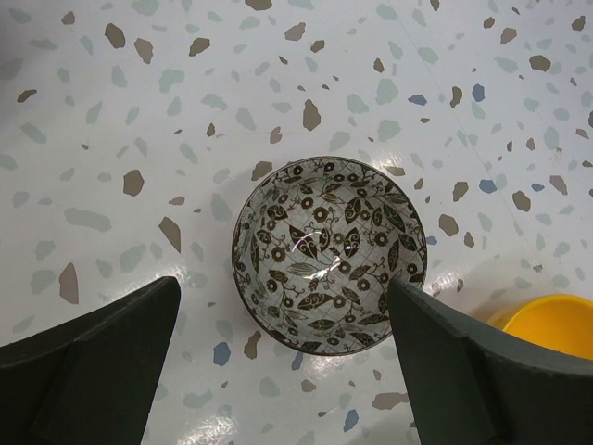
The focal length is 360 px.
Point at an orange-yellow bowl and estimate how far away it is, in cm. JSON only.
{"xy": [546, 324], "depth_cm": 25.5}
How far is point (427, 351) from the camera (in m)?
0.103
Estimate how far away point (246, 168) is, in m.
0.269
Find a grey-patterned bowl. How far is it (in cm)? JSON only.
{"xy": [328, 255], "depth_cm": 26.1}
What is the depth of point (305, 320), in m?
0.236
